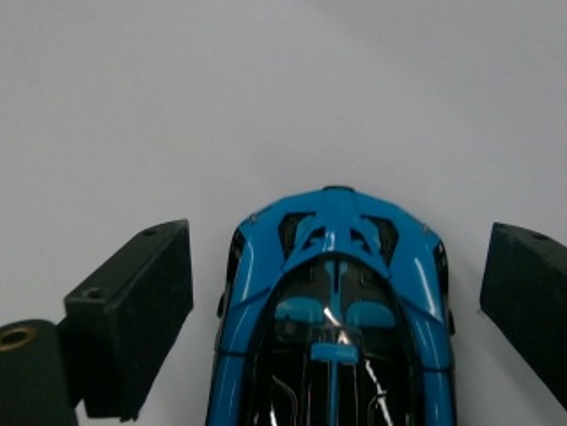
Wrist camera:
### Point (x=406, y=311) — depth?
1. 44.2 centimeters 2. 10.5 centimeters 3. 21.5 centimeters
2

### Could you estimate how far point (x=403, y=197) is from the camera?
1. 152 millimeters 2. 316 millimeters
1

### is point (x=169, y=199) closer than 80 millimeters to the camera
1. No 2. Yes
1

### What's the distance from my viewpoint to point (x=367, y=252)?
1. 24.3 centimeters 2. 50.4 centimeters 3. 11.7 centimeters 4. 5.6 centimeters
3

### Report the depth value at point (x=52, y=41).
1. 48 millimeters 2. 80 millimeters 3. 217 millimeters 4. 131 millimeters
3

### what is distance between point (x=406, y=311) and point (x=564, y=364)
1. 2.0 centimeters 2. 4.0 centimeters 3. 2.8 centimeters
2

